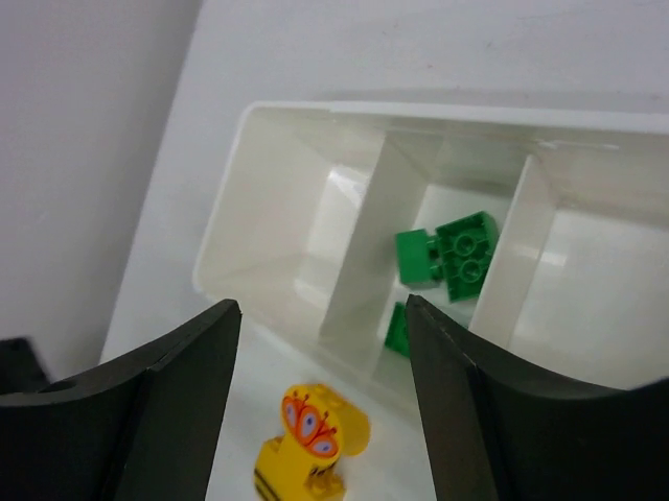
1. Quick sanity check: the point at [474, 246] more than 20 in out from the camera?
no
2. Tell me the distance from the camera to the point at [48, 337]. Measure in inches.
24.1
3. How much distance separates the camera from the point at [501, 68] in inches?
10.6
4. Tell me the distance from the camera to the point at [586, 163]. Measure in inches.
6.7
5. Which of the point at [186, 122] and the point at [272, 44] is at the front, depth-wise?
point at [272, 44]
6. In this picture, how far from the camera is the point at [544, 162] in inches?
7.3
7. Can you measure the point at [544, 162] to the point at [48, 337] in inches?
27.5
